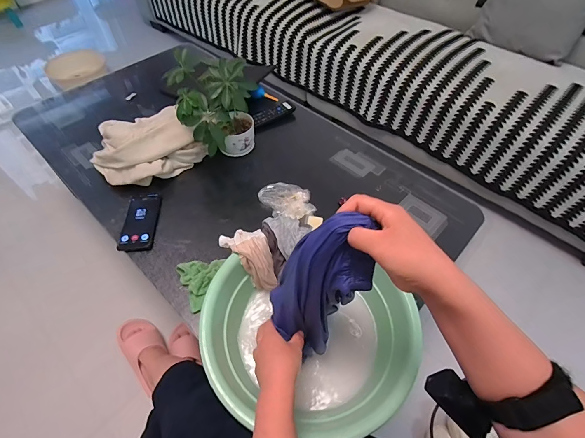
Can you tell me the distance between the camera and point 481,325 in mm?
274

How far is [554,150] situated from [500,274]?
2.503ft

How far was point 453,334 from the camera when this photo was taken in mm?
298

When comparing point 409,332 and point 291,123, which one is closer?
point 409,332

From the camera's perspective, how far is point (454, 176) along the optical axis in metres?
1.364

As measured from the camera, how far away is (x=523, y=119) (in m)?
1.070

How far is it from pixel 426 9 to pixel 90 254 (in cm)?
180.9

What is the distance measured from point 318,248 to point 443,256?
0.124 meters

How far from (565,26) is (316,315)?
1391mm

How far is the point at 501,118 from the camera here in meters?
1.101

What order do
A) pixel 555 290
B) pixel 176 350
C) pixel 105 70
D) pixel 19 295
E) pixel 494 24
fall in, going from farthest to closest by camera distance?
pixel 105 70 → pixel 555 290 → pixel 494 24 → pixel 19 295 → pixel 176 350

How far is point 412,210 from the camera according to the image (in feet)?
2.649

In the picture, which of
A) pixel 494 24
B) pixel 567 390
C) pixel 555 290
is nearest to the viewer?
pixel 567 390

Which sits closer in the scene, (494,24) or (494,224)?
(494,24)

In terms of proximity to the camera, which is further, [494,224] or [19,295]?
[494,224]

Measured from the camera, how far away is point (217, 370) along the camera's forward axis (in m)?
0.477

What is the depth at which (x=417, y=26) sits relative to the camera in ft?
4.316

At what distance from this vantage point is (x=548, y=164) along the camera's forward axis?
1.039m

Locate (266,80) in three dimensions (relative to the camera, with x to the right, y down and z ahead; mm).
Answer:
(-132, -702, 1613)

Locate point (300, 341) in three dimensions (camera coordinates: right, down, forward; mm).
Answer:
(12, 186, 481)

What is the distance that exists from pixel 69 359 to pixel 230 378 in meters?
0.834

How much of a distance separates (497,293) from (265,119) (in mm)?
1478

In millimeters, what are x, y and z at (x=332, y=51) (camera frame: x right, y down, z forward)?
(172, -714, 1359)
